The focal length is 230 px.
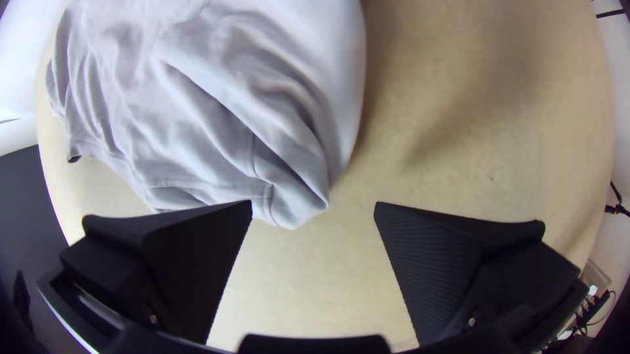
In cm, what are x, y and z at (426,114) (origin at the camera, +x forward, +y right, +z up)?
(12.2, 6.8, 2.1)

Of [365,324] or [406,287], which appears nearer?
[406,287]

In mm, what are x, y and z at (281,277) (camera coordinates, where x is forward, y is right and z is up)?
(161, -27, -104)

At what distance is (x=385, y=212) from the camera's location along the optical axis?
102 mm

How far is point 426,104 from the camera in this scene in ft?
0.397

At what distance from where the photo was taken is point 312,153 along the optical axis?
112 millimetres

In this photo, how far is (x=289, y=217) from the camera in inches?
5.00

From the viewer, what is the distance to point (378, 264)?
147 millimetres

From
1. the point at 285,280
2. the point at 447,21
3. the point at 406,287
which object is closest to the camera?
the point at 406,287

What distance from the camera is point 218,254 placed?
0.076 metres

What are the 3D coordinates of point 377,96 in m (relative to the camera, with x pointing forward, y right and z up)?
(0.125, 0.036, 0.031)

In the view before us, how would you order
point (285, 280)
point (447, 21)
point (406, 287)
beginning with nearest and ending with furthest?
point (406, 287) < point (447, 21) < point (285, 280)

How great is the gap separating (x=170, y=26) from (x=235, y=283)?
0.225 m

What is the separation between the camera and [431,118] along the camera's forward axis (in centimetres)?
12.2

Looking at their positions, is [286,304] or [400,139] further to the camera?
[286,304]

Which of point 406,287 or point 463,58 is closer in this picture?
point 406,287

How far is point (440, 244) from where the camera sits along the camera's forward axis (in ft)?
0.198

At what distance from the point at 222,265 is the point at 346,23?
0.396ft

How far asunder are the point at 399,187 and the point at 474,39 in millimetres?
111

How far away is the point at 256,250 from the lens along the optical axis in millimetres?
158

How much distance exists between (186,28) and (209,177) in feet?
0.334

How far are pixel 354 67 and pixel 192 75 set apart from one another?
9.3cm
